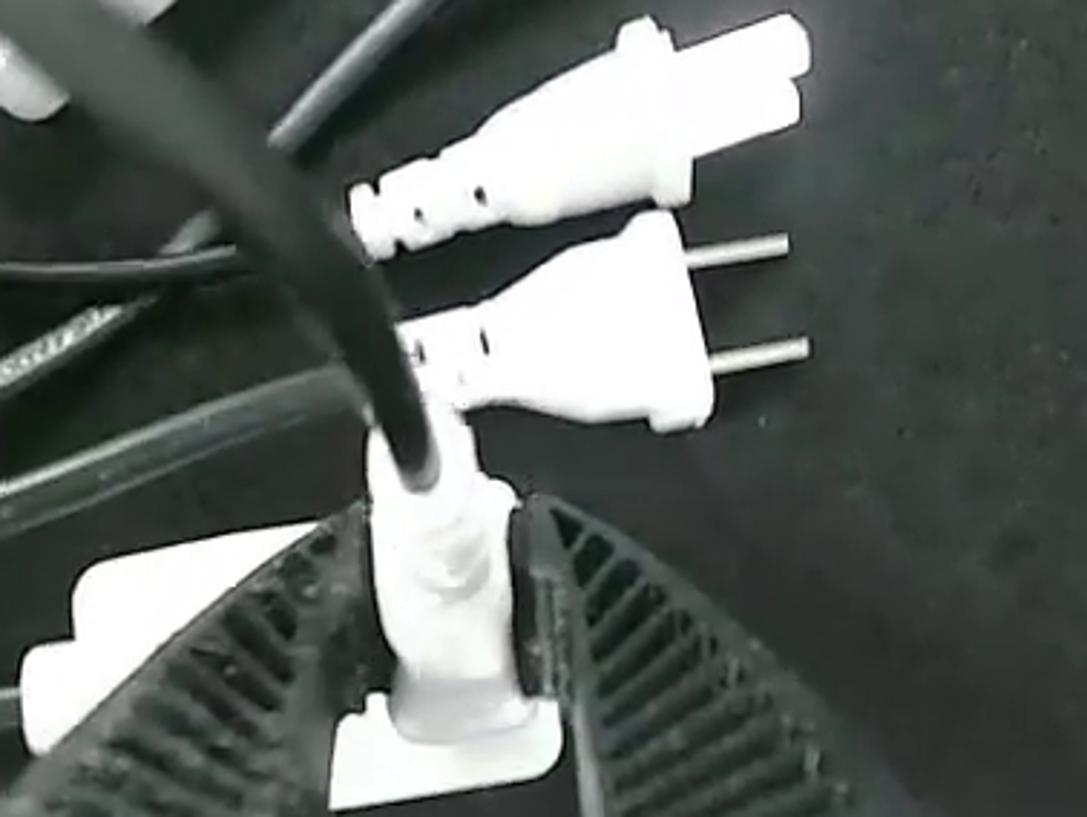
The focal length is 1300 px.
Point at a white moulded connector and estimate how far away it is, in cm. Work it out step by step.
Position in the image: (602, 133)
Endpoints: (550, 79), (625, 205)
Apparent span = √((625 - 550)² + (205 - 79)²) = 147 px
Actual span ≈ 1.6 cm
Depth = focal length × actual span / apparent span = 1300 × 1.6 / 147 = 14.1 cm
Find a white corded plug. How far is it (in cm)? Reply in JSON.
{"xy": [444, 591], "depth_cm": 12.1}
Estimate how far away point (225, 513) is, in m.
0.148
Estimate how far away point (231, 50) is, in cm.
14.9
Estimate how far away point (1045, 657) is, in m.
0.153
